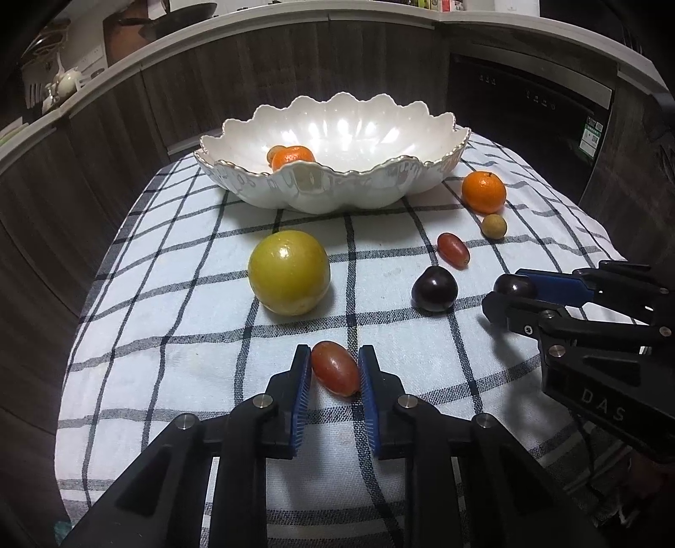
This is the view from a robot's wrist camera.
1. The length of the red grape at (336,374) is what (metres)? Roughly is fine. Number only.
0.03
